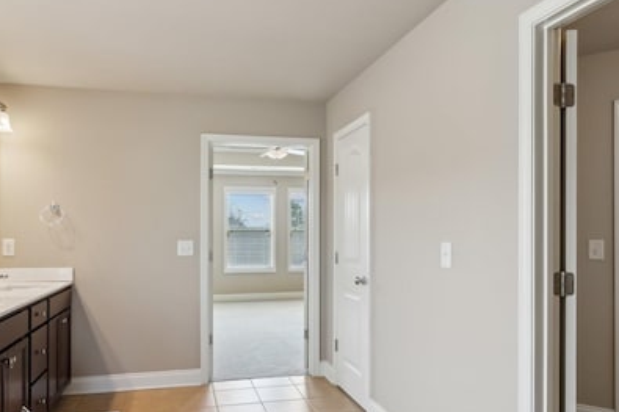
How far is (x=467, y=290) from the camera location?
6.96 feet

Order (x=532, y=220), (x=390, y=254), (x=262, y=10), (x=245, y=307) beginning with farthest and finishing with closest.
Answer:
(x=245, y=307) > (x=390, y=254) > (x=262, y=10) > (x=532, y=220)

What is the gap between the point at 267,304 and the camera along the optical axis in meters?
7.81

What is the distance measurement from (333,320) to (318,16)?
7.86 feet

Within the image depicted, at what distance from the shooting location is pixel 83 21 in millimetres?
2449

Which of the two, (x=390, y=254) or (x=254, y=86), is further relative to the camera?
(x=254, y=86)

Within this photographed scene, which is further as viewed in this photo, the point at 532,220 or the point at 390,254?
the point at 390,254

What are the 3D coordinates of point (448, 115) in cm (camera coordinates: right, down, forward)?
(68, -44, 232)

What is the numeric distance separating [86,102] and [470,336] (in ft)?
10.7

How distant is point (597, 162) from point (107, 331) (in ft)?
12.3

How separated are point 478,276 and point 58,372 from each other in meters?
2.78

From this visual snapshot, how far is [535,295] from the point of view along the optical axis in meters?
1.73

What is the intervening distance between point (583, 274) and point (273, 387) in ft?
7.88

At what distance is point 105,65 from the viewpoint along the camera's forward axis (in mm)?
3065

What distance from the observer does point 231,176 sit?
26.7 ft

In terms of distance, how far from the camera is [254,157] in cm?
772

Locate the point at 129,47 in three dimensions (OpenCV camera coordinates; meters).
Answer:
(-1.14, -0.98, 2.81)

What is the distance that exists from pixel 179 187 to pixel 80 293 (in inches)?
46.0

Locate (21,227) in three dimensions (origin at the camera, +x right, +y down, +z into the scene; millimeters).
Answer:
(-2257, 175, 3336)

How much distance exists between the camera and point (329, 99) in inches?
159

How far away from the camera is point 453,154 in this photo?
2.27 m

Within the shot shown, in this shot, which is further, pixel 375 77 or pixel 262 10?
pixel 375 77

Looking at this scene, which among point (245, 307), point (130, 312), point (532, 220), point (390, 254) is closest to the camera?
point (532, 220)
